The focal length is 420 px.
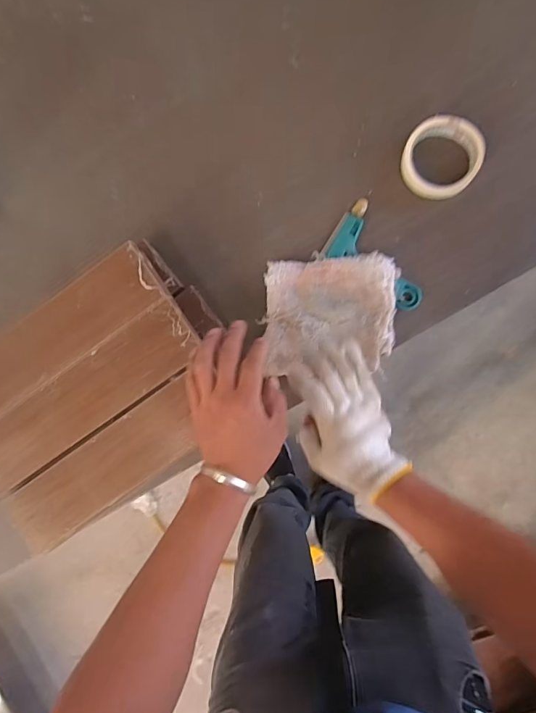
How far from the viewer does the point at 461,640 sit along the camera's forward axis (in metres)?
0.552

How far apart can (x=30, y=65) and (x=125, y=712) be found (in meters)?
0.758

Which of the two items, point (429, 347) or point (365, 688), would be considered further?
point (429, 347)

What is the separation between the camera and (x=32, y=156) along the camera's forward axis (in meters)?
0.590

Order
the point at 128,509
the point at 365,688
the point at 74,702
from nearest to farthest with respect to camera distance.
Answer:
the point at 74,702 < the point at 365,688 < the point at 128,509

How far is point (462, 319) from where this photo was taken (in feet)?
3.743

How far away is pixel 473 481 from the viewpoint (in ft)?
3.803

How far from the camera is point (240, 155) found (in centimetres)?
57.1

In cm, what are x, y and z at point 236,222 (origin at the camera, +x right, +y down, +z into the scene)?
(-4.3, -18.4, 57.3)

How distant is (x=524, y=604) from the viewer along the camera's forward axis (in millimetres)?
327

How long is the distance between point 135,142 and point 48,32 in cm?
18.8

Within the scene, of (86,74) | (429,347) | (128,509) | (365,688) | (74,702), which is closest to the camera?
(74,702)

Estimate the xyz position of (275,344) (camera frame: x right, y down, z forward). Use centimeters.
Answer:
(1.1, -1.6, 54.5)

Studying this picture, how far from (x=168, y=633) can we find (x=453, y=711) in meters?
0.361

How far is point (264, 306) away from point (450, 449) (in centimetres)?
86.5

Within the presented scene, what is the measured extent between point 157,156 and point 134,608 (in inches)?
21.44

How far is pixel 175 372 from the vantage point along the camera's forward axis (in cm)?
51.5

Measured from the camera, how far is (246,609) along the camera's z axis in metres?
0.586

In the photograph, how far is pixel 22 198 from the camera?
594mm

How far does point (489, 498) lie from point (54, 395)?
3.798 feet

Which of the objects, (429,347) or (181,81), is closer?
(181,81)

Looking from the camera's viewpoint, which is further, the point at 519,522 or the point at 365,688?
the point at 519,522

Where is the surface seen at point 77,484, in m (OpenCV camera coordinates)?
(-0.242, 0.163, 0.535)
